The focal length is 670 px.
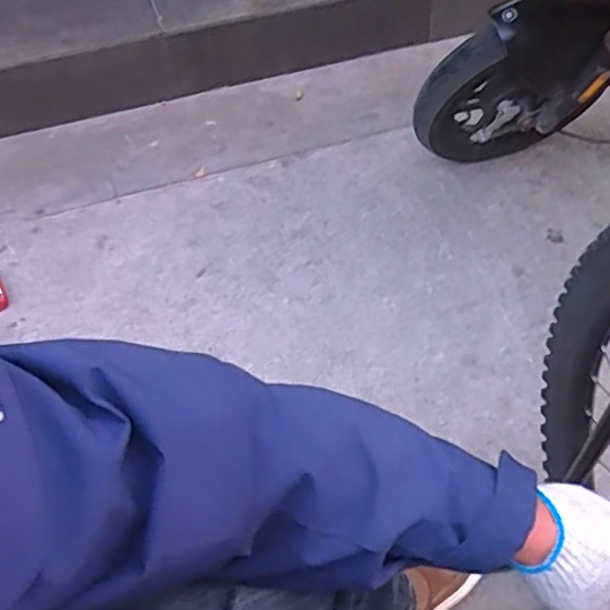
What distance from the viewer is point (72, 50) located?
4.508 ft

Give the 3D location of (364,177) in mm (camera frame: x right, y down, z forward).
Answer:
(115, -245, 1268)

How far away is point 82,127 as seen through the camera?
4.696 feet

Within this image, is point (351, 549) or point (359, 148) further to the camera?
point (359, 148)

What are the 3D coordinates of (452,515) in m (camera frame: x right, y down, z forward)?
(0.089, 0.126, 0.397)

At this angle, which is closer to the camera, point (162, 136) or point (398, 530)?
point (398, 530)

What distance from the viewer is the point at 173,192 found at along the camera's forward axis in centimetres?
128.5

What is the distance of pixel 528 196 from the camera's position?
3.935 ft

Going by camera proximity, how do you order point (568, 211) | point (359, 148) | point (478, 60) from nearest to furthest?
point (478, 60), point (568, 211), point (359, 148)

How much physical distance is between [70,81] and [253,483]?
4.090 ft

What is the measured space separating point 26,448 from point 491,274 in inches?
37.60

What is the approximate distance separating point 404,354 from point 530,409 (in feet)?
0.685

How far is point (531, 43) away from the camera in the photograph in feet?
3.208

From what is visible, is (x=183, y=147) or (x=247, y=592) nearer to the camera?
(x=247, y=592)

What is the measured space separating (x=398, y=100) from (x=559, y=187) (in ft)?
1.220

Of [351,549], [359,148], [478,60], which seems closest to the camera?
[351,549]

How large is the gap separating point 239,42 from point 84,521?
50.38 inches

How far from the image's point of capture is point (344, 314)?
3.584 ft

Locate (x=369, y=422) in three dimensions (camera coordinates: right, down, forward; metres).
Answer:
(0.038, 0.068, 0.387)

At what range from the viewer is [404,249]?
1173 mm

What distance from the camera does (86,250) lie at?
121.6 cm

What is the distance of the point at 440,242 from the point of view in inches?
45.82

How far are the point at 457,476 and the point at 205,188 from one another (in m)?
0.974
